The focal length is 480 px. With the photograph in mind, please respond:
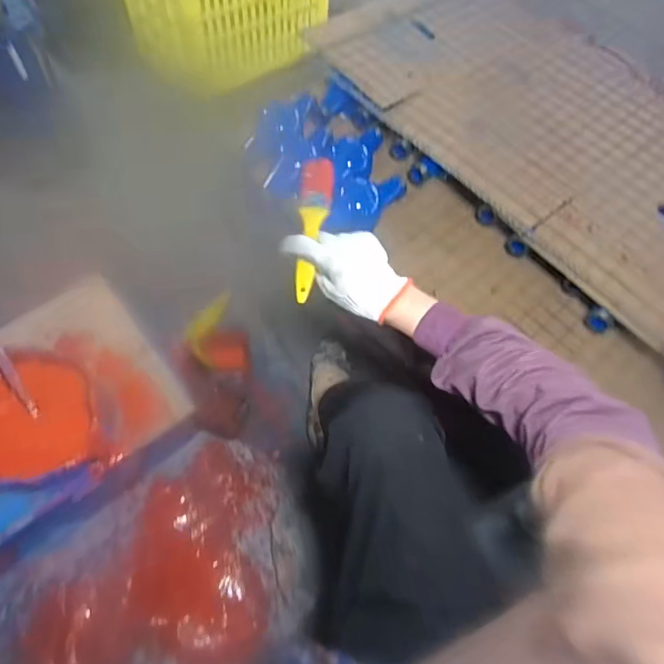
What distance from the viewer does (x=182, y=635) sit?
715 mm

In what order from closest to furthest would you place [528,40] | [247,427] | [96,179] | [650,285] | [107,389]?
[107,389] → [650,285] → [247,427] → [528,40] → [96,179]

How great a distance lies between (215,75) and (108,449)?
1019 mm

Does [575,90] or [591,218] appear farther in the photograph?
[575,90]

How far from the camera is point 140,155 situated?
1366mm

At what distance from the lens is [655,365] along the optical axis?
72.2 centimetres

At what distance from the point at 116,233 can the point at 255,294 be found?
0.463 meters

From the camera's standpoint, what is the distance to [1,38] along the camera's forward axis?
1037mm

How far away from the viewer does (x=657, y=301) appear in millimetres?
713

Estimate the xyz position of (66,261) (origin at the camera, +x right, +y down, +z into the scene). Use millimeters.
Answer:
(-629, -167, 1138)

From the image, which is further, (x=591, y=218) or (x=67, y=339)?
(x=591, y=218)

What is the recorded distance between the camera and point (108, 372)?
657 mm

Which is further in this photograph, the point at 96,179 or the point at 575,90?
the point at 96,179

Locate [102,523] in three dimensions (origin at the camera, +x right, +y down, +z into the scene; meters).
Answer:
(-0.375, 0.312, 0.784)

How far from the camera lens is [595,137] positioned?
88.7cm

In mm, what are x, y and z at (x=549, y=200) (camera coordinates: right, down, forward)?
(367, -222, 811)

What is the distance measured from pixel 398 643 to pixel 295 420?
1.590ft

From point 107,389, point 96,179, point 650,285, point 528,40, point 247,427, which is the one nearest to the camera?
point 107,389

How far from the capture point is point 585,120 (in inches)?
35.55

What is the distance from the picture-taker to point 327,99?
0.929m

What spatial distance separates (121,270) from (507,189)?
0.931 metres

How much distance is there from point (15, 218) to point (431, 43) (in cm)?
98.2

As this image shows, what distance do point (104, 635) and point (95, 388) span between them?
1.257 feet
